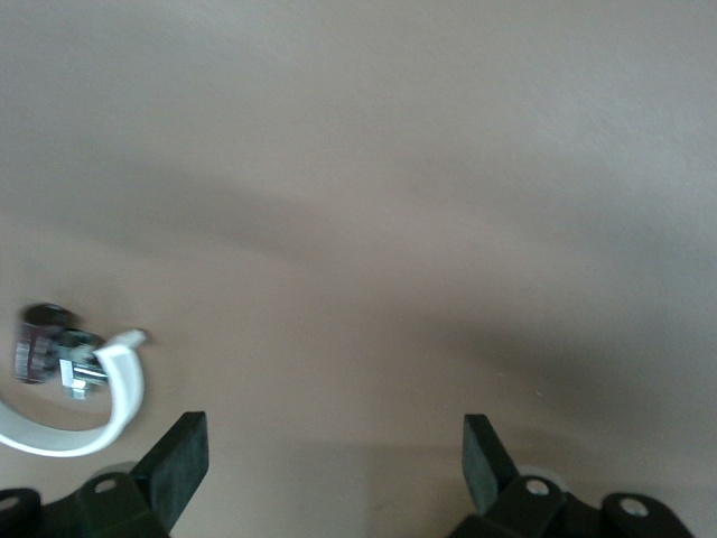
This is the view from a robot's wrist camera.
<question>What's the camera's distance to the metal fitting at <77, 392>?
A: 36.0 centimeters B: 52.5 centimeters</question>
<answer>A</answer>
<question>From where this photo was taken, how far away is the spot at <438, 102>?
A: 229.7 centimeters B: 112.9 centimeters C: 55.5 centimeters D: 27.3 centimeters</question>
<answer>D</answer>
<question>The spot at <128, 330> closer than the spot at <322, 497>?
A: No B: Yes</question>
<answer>B</answer>
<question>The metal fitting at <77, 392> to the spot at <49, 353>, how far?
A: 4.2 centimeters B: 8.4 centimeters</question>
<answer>A</answer>
